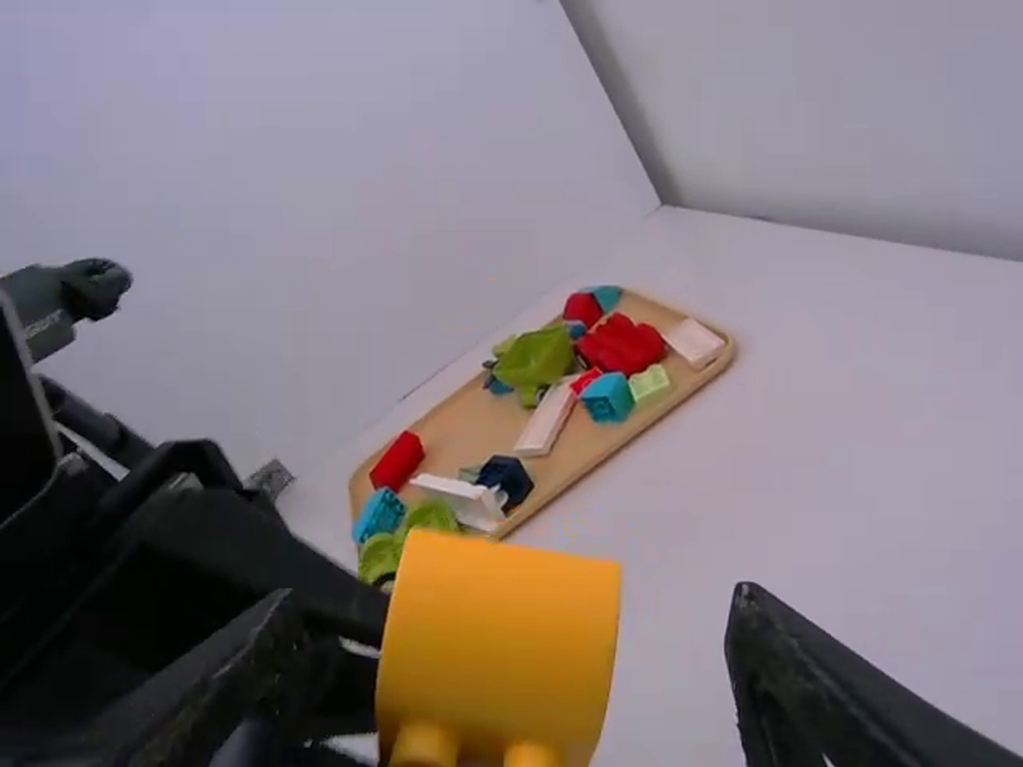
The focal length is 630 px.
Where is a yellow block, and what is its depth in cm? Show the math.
Position in the image: (497, 633)
Edges: (382, 645), (612, 675)
Apparent span = sqrt((612 - 382)^2 + (675 - 645)^2) = 232 px
Actual span: about 3.1 cm
Depth = focal length * actual span / apparent span = 630 * 3.1 / 232 = 8.4 cm
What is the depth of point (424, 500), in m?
0.548
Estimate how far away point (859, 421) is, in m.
0.397
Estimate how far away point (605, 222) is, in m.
0.860
